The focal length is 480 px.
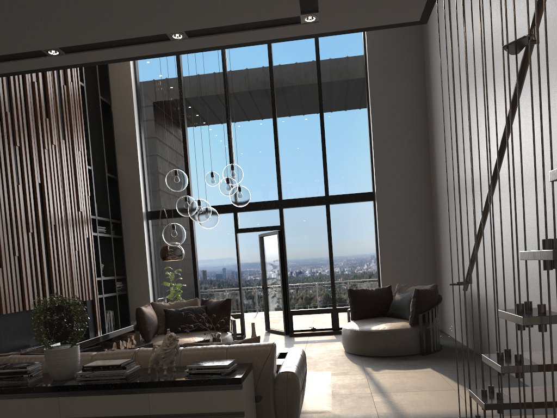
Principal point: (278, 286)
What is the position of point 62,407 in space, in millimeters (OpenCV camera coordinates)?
(-1328, 742, 2925)

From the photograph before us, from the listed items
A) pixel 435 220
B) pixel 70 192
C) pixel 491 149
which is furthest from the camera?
pixel 435 220

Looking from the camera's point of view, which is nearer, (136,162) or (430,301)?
(430,301)

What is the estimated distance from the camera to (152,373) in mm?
3065

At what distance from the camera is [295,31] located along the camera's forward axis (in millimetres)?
2695

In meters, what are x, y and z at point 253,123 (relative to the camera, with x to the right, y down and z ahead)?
(-0.46, -3.01, 8.82)

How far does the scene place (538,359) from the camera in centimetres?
192

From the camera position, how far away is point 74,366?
10.1 feet

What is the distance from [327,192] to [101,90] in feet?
15.0

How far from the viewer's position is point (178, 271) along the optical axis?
30.0ft

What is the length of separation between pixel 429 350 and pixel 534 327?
2.09 metres

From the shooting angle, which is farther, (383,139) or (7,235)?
(383,139)

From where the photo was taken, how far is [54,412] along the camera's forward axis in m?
2.93

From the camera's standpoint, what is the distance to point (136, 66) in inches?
352

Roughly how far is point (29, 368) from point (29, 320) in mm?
3885

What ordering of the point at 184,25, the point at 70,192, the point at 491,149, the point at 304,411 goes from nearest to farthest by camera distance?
the point at 184,25
the point at 304,411
the point at 491,149
the point at 70,192

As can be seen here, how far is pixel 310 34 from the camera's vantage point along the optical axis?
273 cm

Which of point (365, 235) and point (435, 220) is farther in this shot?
point (365, 235)

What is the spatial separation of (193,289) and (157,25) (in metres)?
6.83

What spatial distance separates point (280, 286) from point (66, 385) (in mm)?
6326

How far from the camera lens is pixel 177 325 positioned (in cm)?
716

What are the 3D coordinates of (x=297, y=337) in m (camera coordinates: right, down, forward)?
(0.34, 0.92, 8.64)

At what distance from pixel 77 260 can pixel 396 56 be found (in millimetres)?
6270
